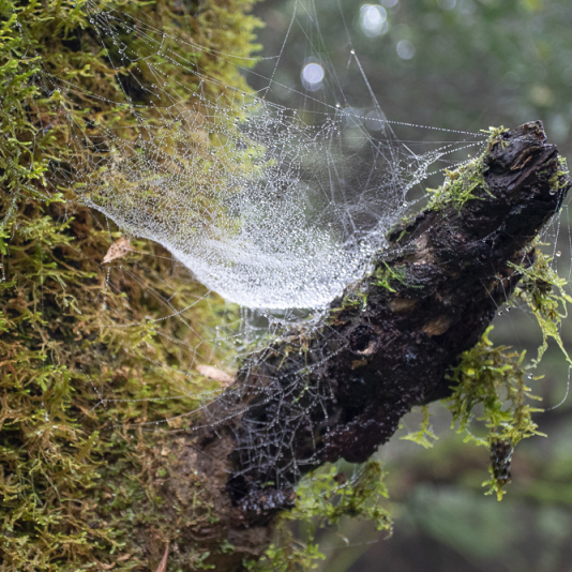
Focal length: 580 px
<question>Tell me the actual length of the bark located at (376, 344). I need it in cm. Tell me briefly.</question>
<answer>About 19.0 cm, I think.</answer>
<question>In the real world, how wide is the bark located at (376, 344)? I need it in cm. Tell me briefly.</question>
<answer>Approximately 5.0 cm.</answer>
